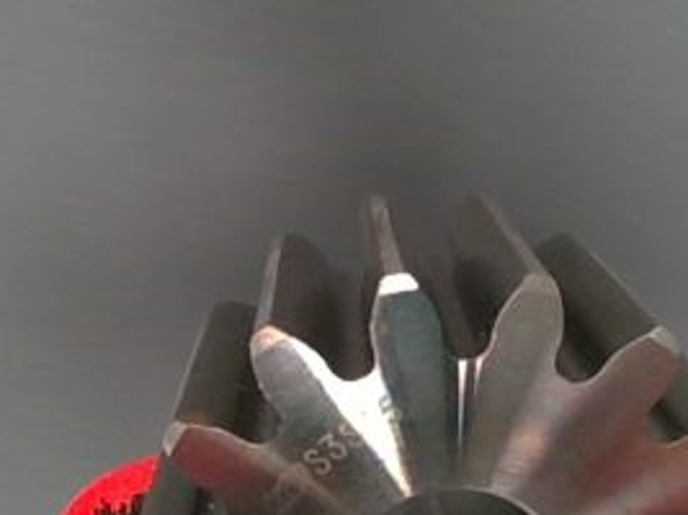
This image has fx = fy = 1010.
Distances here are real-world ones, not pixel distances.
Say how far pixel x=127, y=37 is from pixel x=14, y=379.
0.073 m
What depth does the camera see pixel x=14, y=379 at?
0.198 m
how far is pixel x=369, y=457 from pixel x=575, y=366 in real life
0.017 m
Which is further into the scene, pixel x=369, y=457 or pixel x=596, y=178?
pixel x=596, y=178
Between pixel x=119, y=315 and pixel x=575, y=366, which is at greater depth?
pixel x=119, y=315
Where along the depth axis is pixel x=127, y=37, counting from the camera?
0.172 m
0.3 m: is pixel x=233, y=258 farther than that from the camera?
no
